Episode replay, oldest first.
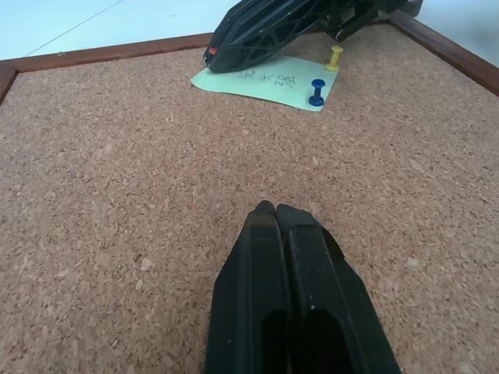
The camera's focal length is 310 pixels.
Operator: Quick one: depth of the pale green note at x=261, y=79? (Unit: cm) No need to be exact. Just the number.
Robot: 18
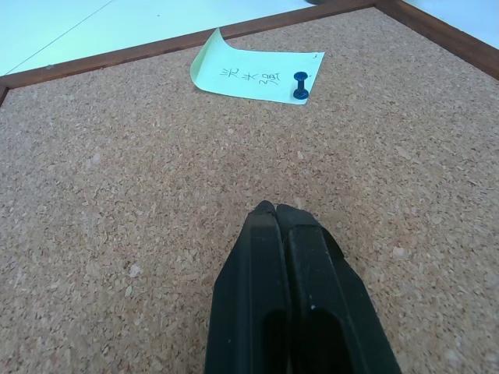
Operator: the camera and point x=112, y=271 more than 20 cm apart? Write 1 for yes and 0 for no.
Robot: 0
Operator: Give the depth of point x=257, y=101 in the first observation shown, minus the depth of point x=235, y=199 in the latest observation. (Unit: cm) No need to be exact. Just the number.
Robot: 5
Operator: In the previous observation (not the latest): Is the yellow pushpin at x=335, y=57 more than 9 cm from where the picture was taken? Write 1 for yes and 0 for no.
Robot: 1
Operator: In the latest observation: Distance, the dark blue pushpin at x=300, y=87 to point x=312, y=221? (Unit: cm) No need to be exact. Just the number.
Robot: 10
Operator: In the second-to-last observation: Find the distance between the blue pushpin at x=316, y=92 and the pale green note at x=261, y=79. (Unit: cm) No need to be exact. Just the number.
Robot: 4
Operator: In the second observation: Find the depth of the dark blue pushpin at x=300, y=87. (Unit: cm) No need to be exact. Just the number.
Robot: 16
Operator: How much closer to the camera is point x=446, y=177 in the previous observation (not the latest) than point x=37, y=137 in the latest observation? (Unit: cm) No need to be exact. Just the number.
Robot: 4
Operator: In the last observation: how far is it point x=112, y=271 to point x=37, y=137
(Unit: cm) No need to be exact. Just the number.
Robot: 10
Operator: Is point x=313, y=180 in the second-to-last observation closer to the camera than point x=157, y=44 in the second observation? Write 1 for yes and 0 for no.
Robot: 1
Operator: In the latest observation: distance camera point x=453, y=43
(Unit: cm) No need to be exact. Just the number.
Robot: 18
